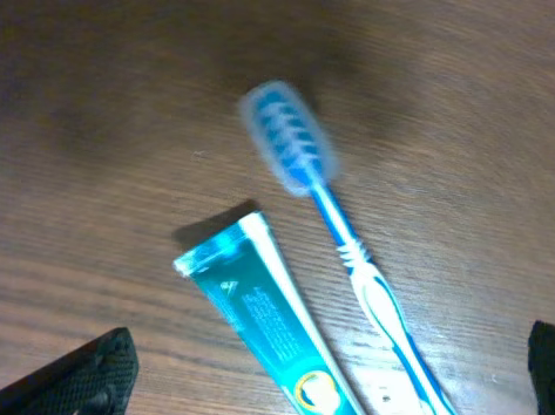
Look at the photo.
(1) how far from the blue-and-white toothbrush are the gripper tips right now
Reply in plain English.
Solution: The blue-and-white toothbrush is located 6.3 cm from the end effector's fingertips.
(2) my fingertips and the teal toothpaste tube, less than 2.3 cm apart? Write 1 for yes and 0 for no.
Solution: 0
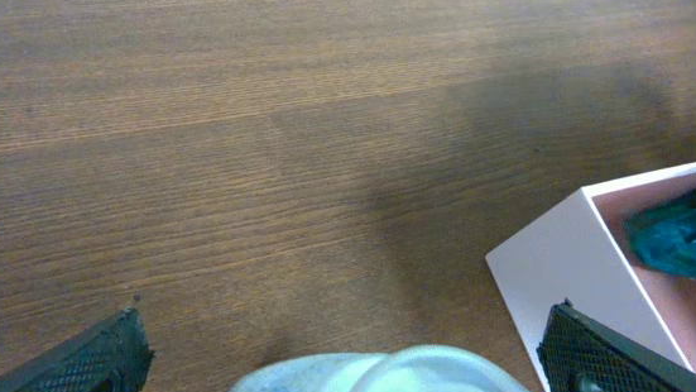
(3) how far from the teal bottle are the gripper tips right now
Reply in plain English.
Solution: The teal bottle is located 26.4 cm from the end effector's fingertips.
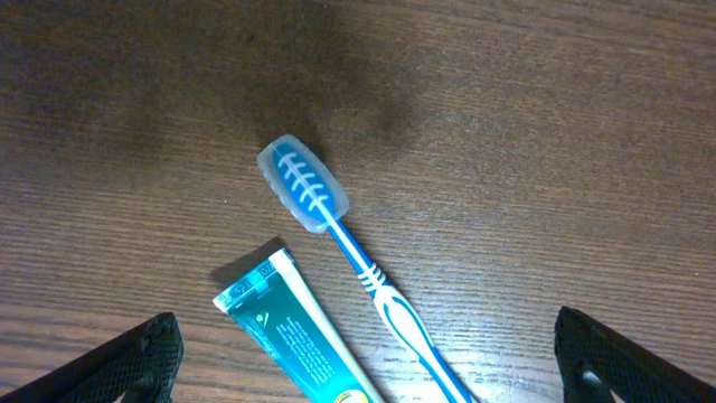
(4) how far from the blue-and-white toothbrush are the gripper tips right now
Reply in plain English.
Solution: The blue-and-white toothbrush is located 5.6 cm from the end effector's fingertips.
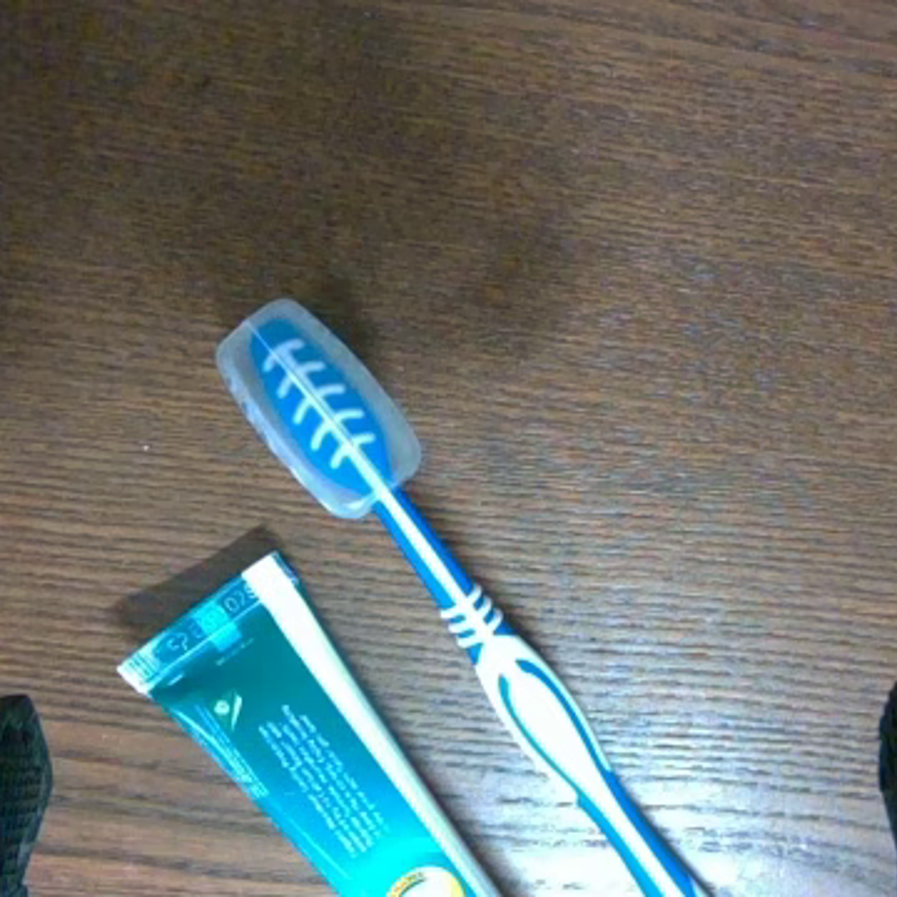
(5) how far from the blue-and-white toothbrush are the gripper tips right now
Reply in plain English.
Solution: The blue-and-white toothbrush is located 5.4 cm from the end effector's fingertips.
